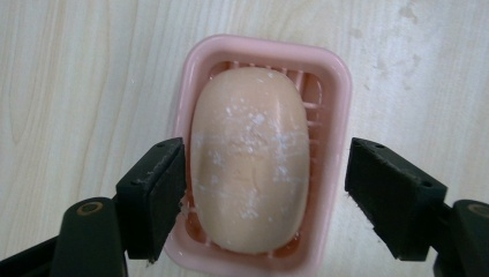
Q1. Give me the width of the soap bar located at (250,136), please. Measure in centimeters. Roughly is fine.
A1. Close to 6 cm.

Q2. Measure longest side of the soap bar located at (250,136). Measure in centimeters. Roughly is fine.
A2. close to 9 cm

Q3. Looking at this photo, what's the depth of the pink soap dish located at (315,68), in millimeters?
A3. Approximately 129 mm.

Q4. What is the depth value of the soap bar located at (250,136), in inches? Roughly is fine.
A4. That's 4 in.

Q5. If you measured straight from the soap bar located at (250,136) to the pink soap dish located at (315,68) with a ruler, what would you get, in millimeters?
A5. Around 51 mm, point to point.

